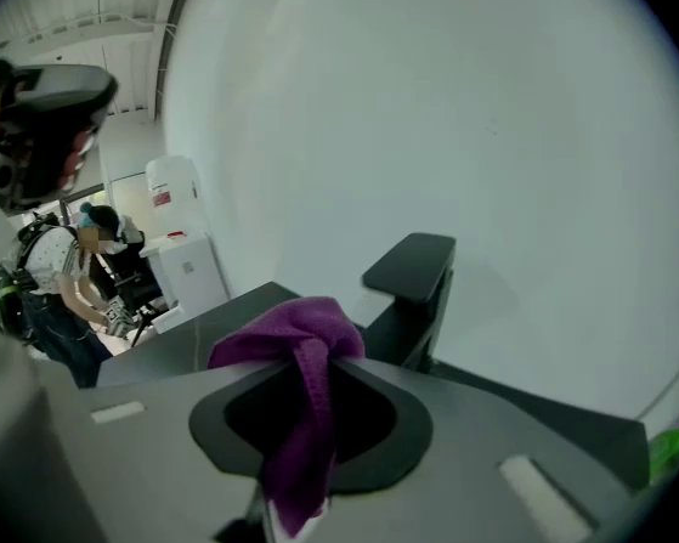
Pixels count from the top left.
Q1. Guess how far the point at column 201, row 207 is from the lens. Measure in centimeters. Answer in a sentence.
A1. The point at column 201, row 207 lies at roughly 86.2cm from the camera.

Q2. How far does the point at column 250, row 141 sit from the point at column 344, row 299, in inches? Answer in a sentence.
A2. A straight line from the point at column 344, row 299 to the point at column 250, row 141 would be 15.5in long.

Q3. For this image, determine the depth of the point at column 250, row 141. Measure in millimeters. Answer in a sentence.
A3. The distance between the lens and the point at column 250, row 141 is 323mm.

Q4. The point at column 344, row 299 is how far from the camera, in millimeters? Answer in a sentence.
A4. Measured from the camera, the point at column 344, row 299 is 329mm away.

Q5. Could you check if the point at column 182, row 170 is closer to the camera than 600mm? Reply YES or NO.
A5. NO

